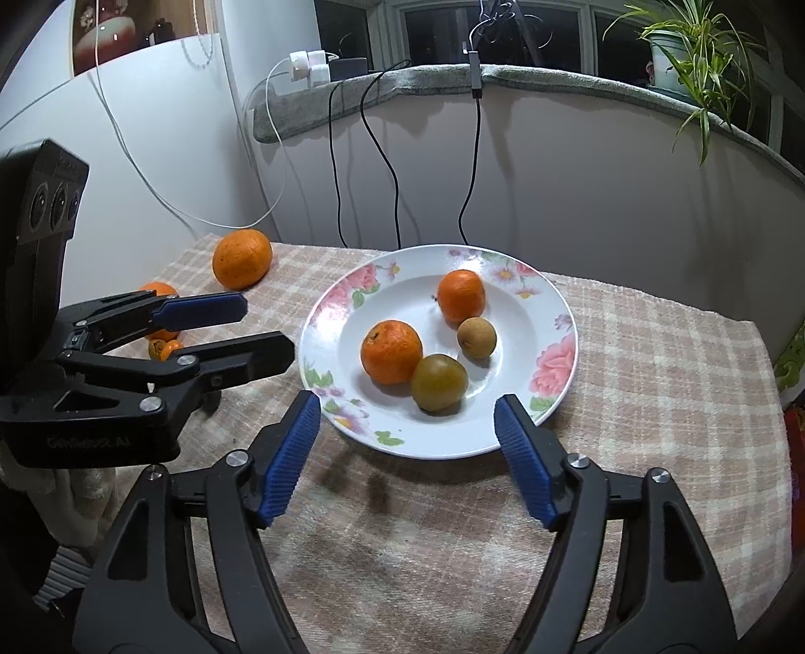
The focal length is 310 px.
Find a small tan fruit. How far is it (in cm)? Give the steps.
Location: (476, 334)
Edges: (476, 317), (476, 358)
Span in pixels = 358 - 317 = 41 px
Physical span ≈ 2.5 cm
Distance from the camera = focal length * physical span / span in pixels = 310 * 2.5 / 41 = 18.9 cm
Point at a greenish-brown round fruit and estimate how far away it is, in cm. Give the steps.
Location: (440, 380)
Edges: (411, 389), (467, 375)
Span in pixels = sqrt((467 - 411)^2 + (389 - 375)^2) = 58 px
Physical span ≈ 3.2 cm
Distance from the camera = focal length * physical span / span in pixels = 310 * 3.2 / 58 = 17.1 cm
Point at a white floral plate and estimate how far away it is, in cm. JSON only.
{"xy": [532, 364], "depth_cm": 17.3}
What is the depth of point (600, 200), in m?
0.337
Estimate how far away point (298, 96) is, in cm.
38.9
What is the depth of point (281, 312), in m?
0.269
